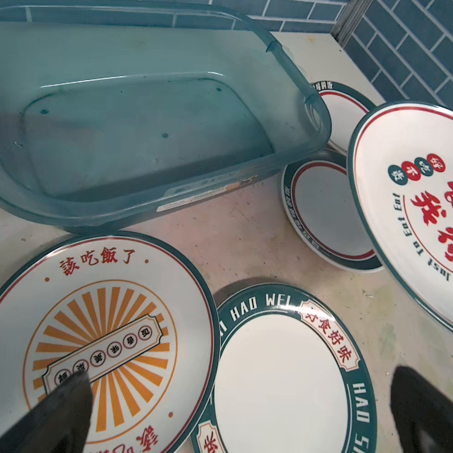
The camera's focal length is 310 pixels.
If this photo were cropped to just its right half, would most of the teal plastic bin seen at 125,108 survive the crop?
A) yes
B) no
B) no
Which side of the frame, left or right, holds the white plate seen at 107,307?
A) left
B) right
A) left
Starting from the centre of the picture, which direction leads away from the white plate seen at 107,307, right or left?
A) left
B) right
B) right
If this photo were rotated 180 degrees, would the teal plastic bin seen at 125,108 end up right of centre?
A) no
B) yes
B) yes
